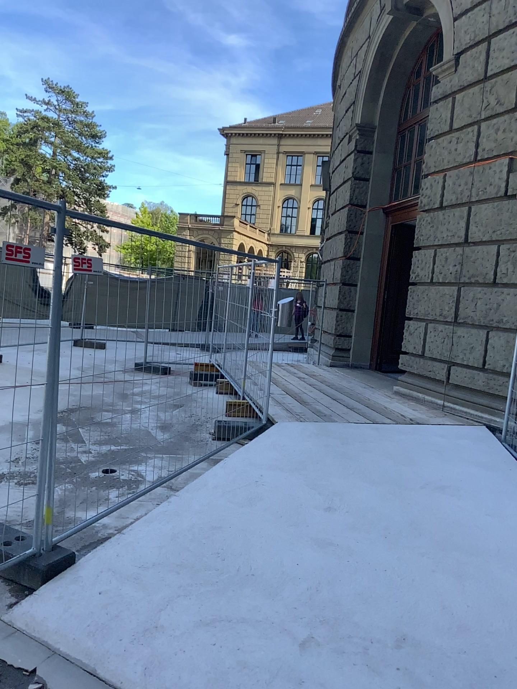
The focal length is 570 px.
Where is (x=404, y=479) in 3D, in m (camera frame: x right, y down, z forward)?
(1.17, 1.13, 4.56)

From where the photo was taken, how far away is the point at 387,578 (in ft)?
10.1

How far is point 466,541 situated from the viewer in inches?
141

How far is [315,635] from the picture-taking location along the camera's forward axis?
8.54 ft

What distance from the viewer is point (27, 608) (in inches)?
104

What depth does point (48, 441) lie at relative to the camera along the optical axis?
3.01m

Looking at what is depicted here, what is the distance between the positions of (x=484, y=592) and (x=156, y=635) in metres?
1.72

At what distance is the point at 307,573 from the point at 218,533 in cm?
64

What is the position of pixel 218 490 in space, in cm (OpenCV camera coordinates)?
(-28, 111, 414)

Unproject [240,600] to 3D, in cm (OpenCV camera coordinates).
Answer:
(-9, 130, 282)

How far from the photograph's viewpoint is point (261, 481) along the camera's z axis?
4344 mm

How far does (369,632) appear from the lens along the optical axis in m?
2.64

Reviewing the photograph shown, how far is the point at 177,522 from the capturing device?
358 centimetres

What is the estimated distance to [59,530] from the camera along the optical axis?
3.50 meters
